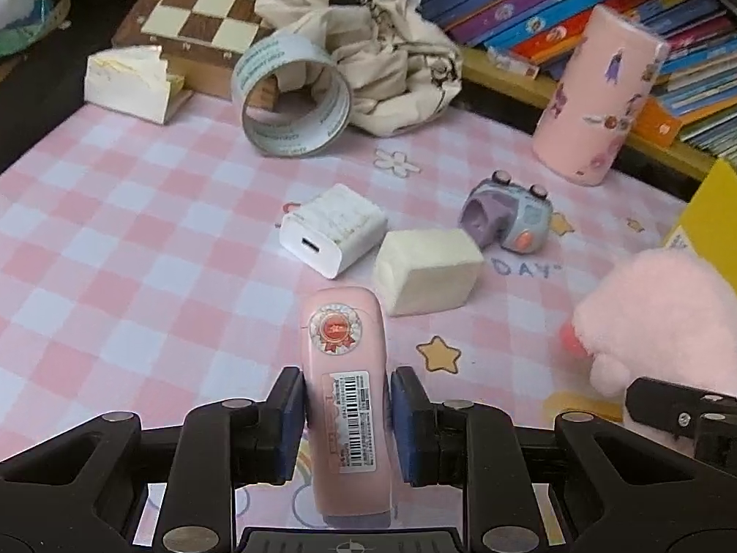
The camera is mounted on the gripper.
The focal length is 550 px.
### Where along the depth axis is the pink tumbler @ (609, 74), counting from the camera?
I'd estimate 43.9 cm.

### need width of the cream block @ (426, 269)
Around 6.2 cm, I'd say.

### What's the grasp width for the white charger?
I'd put it at 5.7 cm.

